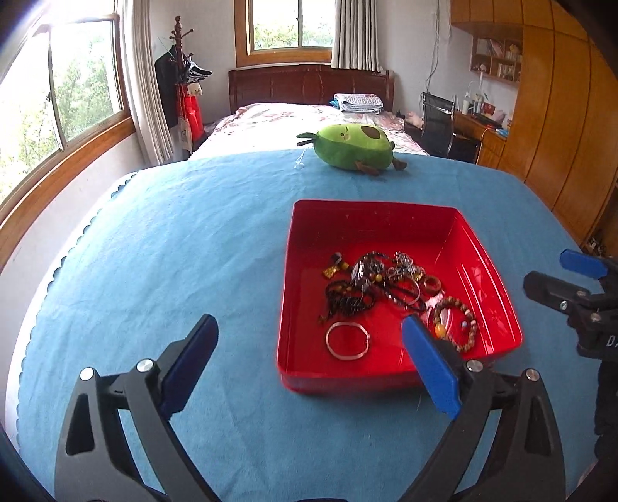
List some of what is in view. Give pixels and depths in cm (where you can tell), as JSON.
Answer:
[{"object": "silver bangle", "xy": [347, 341]}, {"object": "wooden bead bracelet", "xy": [456, 320]}, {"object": "blue cloth", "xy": [174, 251], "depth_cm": 34.1}, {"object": "green avocado plush toy", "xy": [353, 146], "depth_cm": 46.3}, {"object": "red tray", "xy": [317, 370]}]

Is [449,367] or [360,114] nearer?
[449,367]

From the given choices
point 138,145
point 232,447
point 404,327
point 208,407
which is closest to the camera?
point 404,327

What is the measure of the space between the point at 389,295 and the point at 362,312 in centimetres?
4.1

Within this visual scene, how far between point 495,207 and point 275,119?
1994 millimetres

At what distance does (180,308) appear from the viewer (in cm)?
26.9

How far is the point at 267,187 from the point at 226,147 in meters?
1.28

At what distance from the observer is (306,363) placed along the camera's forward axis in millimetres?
228

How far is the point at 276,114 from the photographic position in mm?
1926

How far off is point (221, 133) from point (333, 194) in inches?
70.04

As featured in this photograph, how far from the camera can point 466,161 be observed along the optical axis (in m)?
1.82

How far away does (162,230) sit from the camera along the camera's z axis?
378 mm

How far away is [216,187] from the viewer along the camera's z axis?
0.48 meters

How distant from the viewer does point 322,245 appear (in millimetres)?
347

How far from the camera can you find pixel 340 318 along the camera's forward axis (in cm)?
26.6

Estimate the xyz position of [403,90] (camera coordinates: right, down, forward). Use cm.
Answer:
(108.5, -189.1, 211.5)

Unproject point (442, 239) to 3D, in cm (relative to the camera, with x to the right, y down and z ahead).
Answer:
(21.9, -2.4, 34.8)

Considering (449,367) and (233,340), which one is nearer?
(449,367)
